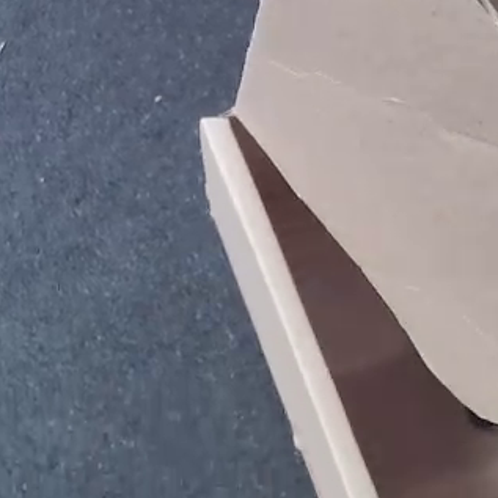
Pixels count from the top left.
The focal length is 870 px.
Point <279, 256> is 90 millimeters above the floor.
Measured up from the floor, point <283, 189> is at 90 millimeters.
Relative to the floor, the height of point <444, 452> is 92 millimeters.
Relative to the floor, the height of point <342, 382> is 92 millimeters.
